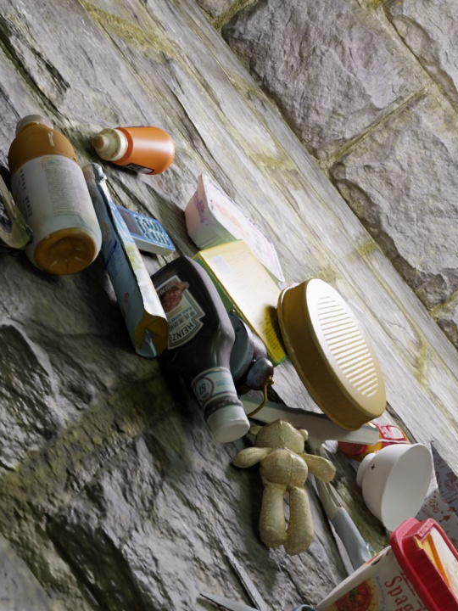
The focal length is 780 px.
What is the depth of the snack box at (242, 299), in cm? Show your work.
Edge pixels: (196, 253), (285, 358)
Real span ~ 16.9 cm
Span in pixels = sqrt((285 - 196)**2 + (358 - 253)**2) = 138 px
Depth = focal length * real span / span in pixels = 780 * 16.9 / 138 = 95.5 cm
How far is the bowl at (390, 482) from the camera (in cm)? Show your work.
Edge pixels: (390, 445), (390, 532)
Real span ~ 11.4 cm
Span in pixels = 532 - 445 = 87 px
Depth = focal length * real span / span in pixels = 780 * 11.4 / 87 = 102.2 cm
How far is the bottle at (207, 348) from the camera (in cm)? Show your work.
Edge pixels: (185, 255), (215, 439)
Real span ~ 18.4 cm
Span in pixels = sqrt((215 - 185)**2 + (439 - 255)**2) = 186 px
Depth = focal length * real span / span in pixels = 780 * 18.4 / 186 = 77.2 cm
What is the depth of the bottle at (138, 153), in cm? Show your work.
Edge pixels: (94, 149), (175, 149)
Real span ~ 10.7 cm
Span in pixels = 175 - 94 = 81 px
Depth = focal length * real span / span in pixels = 780 * 10.7 / 81 = 103.0 cm
